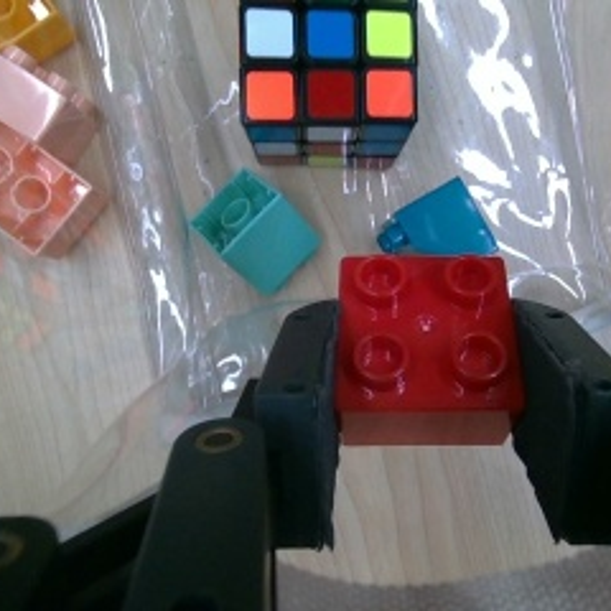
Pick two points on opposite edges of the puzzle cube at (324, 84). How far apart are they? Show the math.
Physical span ≈ 5.4 cm
Opposite edges: (240, 84), (416, 84)
Span in pixels = 416 − 240 = 176 px
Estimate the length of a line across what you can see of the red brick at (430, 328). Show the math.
Physical span ≈ 3.5 cm
Opposite edges: (430, 255), (430, 444)
Span in pixels = 444 − 255 = 189 px
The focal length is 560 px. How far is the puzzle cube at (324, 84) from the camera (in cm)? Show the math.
Depth = focal length × physical span ÷ span in pixels = 560 × 5.4 ÷ 176 = 17.2 cm
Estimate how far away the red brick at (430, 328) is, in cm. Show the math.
Depth = focal length × physical span ÷ span in pixels = 560 × 3.5 ÷ 189 = 10.4 cm
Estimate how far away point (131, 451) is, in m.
0.222
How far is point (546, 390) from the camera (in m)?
0.081
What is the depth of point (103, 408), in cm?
22.0
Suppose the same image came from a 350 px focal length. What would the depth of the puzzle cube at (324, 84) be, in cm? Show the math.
Depth = focal length × physical span ÷ span in pixels = 350 × 5.4 ÷ 176 = 10.7 cm
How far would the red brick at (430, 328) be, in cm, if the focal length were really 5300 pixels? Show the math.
Depth = focal length × physical span ÷ span in pixels = 5300 × 3.5 ÷ 189 = 98.1 cm
